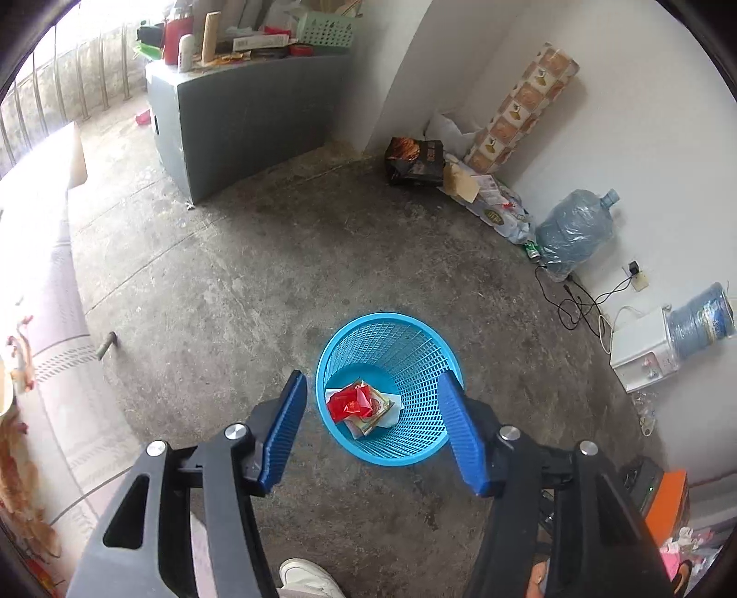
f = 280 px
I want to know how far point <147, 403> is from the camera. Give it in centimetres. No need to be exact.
Approx. 45cm
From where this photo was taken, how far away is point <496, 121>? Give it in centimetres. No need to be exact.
Approx. 88cm
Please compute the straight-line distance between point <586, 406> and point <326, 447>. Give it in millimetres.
Approx. 1020mm
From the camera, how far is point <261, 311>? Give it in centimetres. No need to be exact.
Approx. 63cm
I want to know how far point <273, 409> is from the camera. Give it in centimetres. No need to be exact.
Approx. 9cm
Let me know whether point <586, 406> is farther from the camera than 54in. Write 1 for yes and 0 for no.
0
